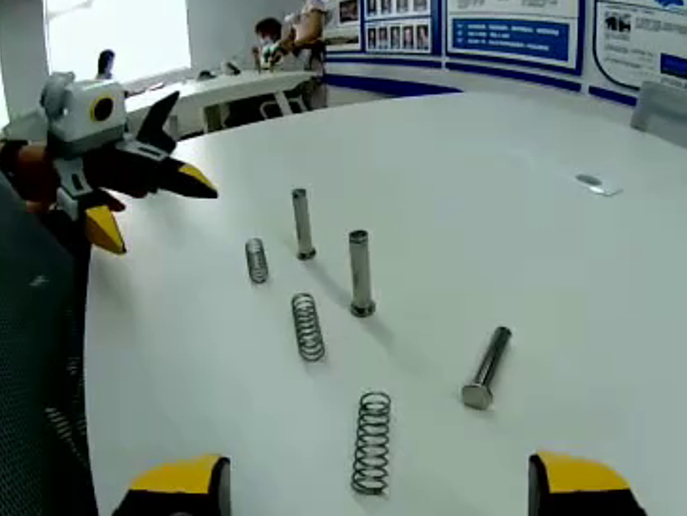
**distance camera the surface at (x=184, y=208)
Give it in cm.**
45.7cm.

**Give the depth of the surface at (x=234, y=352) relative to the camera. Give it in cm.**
23.9cm.

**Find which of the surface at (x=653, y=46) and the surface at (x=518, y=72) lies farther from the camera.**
The surface at (x=518, y=72).

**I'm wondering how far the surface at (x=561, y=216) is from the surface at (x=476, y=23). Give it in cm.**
260.5cm.

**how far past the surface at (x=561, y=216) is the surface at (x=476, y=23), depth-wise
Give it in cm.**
195.0cm.

